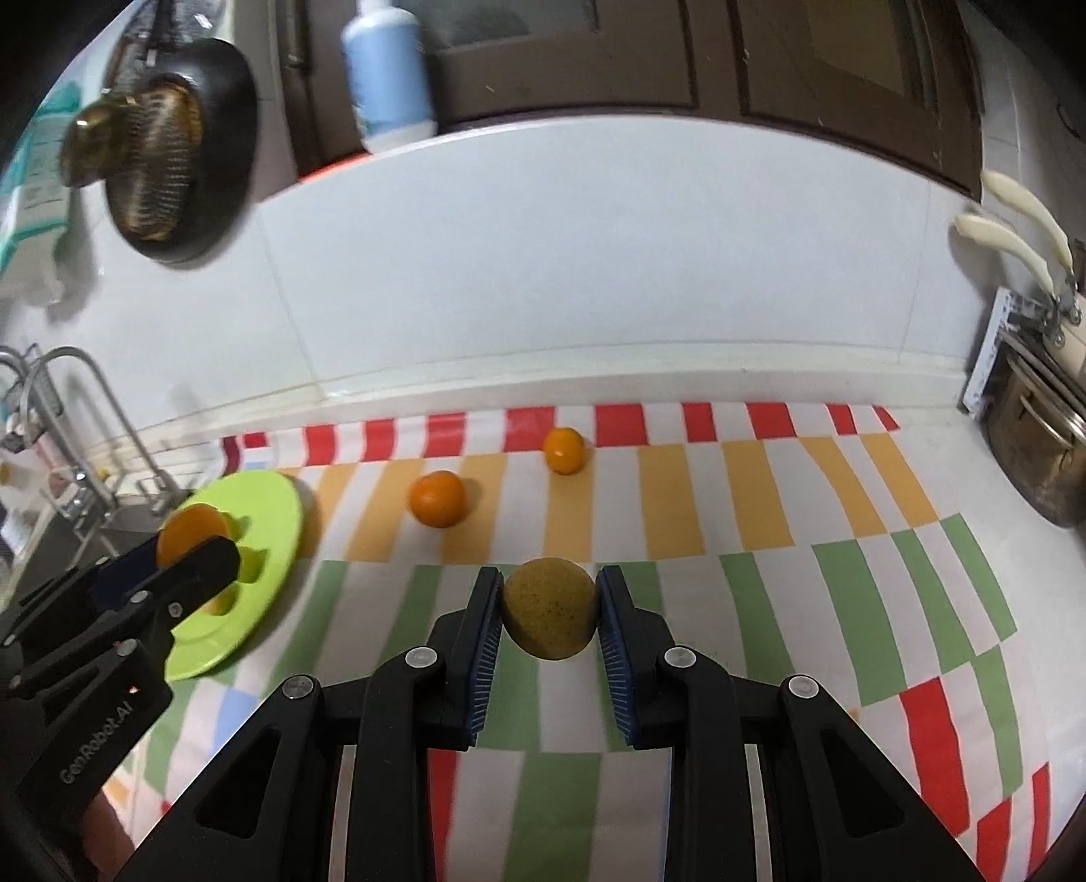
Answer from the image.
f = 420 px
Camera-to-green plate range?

The z-distance from the camera to the green plate is 31.2 cm.

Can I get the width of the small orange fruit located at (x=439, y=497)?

From the image, the width of the small orange fruit located at (x=439, y=497) is estimated at 4.1 cm.

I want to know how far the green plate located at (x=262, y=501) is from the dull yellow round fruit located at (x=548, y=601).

Measured point to point, the green plate located at (x=262, y=501) and the dull yellow round fruit located at (x=548, y=601) are 33.0 cm apart.

